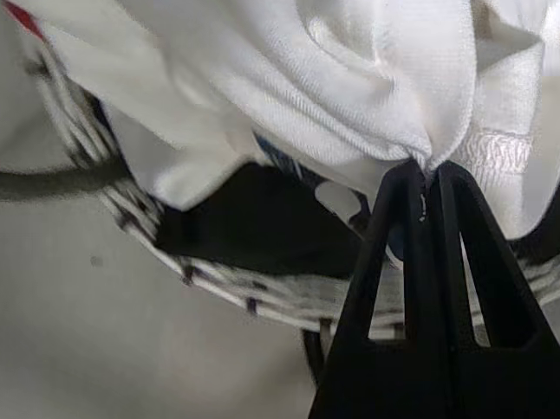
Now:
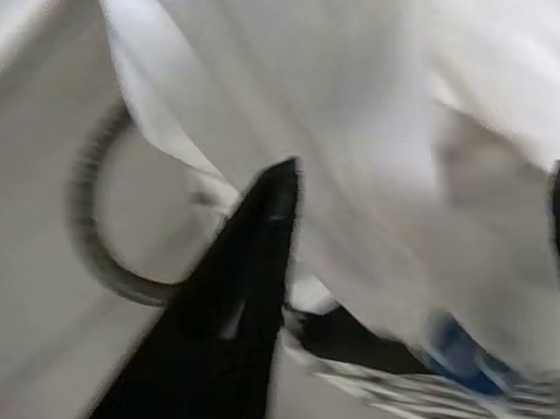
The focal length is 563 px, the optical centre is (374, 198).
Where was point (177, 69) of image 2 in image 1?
out of view
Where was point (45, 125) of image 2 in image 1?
out of view
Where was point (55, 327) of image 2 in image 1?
out of view
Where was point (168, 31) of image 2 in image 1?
out of view
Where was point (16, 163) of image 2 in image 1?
out of view
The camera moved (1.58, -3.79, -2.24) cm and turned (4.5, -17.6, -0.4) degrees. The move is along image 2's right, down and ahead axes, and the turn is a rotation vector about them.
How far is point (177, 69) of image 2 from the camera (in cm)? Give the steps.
In image 1: out of view, so can't triangulate
Depth: about 18.5 cm
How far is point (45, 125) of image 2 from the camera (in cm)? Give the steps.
In image 1: out of view, so can't triangulate
Depth: about 64.8 cm
